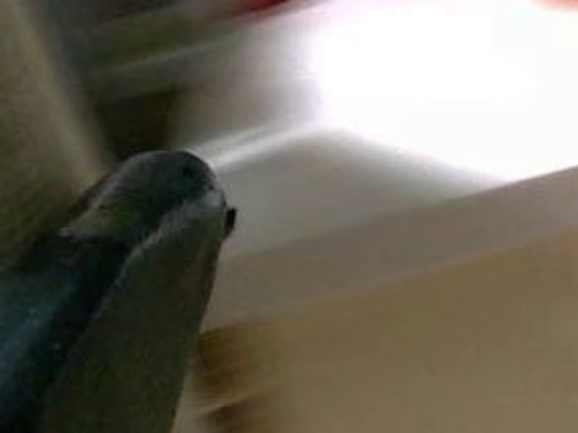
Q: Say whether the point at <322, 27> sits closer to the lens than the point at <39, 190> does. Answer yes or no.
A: no
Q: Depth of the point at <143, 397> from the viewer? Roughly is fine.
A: It's 8 centimetres away.
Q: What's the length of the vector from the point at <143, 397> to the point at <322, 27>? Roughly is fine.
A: 69 centimetres
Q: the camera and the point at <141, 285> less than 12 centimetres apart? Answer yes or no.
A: yes
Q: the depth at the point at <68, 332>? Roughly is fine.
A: About 7 centimetres from the camera.
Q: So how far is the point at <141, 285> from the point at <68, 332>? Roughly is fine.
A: My estimate is 1 centimetre.
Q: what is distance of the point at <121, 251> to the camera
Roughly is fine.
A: The point at <121, 251> sits about 8 centimetres away.
